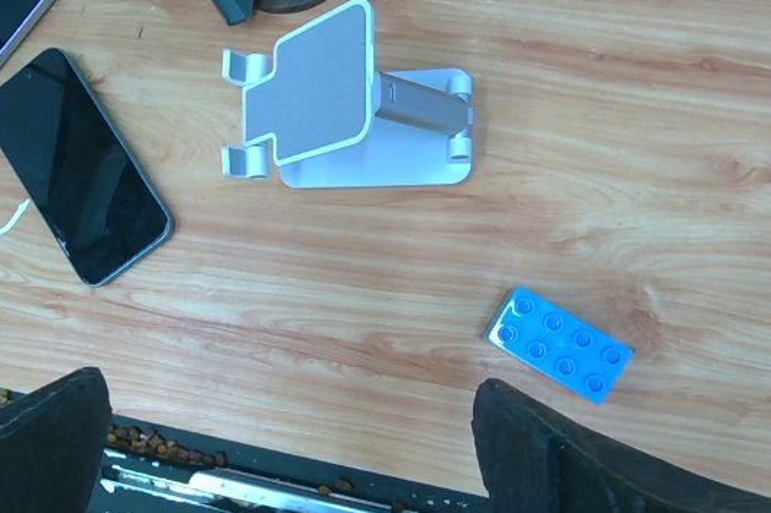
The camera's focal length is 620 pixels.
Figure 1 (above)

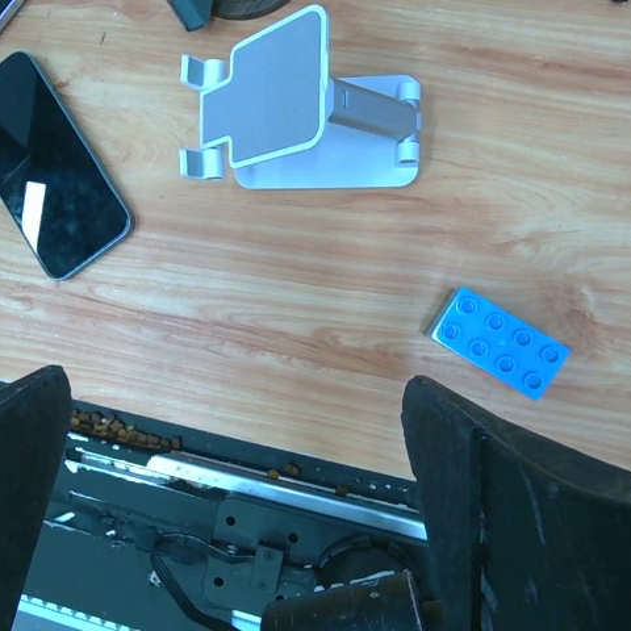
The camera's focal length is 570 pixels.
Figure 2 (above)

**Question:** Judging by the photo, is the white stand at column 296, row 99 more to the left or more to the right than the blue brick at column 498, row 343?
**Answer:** left

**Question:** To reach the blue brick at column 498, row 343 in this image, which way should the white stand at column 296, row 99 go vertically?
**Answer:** down

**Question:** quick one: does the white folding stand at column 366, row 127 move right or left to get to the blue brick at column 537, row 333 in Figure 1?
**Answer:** right

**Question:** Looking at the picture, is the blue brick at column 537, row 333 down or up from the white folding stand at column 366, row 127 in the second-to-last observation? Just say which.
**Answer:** down

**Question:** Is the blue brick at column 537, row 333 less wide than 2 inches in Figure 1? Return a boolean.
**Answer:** true

